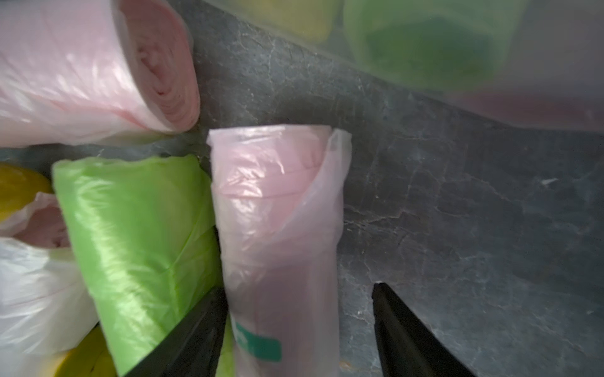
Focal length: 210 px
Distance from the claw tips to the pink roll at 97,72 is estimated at 11.1 cm.
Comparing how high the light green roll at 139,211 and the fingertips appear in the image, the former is higher.
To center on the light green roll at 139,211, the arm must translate left.
